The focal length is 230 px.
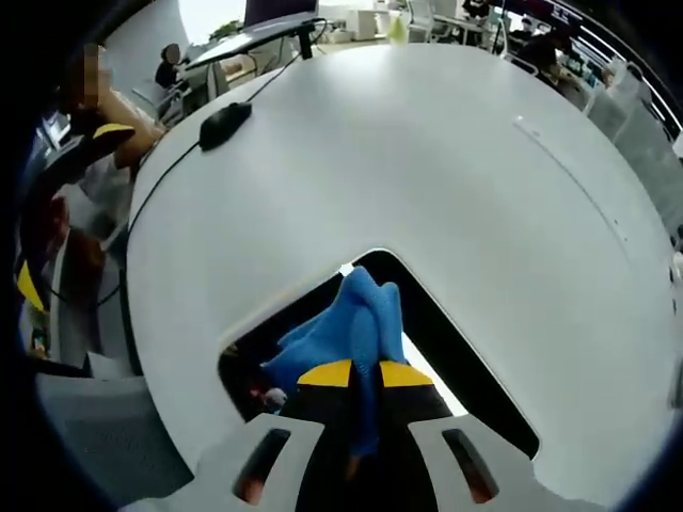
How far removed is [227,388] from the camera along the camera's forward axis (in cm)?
12.5

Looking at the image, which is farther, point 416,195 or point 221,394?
point 416,195

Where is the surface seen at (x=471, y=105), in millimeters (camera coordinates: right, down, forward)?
(179, -240, 251)

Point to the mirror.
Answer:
(469, 384)

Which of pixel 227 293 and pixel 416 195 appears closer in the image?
pixel 227 293

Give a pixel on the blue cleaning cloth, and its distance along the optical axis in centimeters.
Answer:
(347, 332), 12.1 centimeters

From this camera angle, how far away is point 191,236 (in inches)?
7.20

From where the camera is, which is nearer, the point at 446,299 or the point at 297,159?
the point at 446,299

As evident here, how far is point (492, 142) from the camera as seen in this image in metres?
0.213

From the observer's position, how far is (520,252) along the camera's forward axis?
0.156 m

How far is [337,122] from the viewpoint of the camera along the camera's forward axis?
233mm

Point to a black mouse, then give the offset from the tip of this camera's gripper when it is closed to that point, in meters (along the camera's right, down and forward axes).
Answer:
(224, 126), offset (-0.190, -0.240, 0.104)

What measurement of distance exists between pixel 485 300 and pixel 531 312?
49 millimetres

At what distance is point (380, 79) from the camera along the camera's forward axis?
287mm

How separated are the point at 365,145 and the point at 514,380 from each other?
0.251 m

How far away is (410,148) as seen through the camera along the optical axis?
8.14 inches

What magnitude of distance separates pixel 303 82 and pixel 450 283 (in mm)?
398

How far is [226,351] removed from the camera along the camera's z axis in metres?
0.136

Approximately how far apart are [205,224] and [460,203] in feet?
0.791

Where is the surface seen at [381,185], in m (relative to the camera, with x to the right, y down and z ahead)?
(0.023, -0.066, 0.188)
